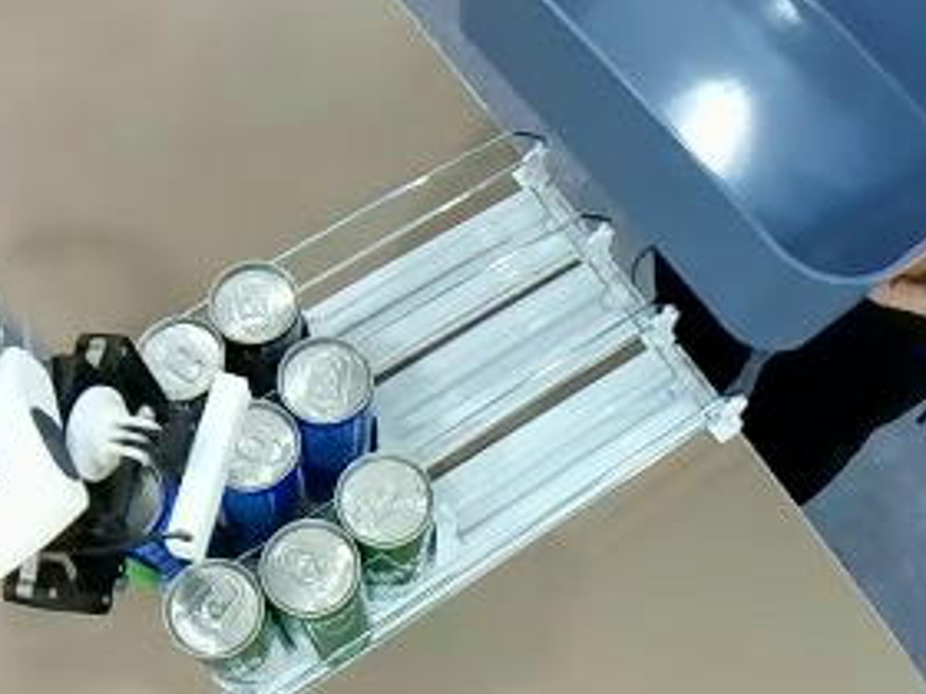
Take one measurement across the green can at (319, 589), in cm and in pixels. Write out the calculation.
Real size ~ 4.9 cm
Opposite edges: (267, 598), (362, 583)
Size in the image = sqrt((362 - 267)**2 + (598 - 583)**2) = 96 px
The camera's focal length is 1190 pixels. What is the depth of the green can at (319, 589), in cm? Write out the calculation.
Distance = focal length * real size / size in the image = 1190 * 4.9 / 96 = 60.7 cm
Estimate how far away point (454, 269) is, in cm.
80.7
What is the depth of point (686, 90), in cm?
60.4
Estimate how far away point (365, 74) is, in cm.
85.5
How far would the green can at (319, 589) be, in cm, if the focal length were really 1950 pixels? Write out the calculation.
Distance = focal length * real size / size in the image = 1950 * 4.9 / 96 = 99.5 cm
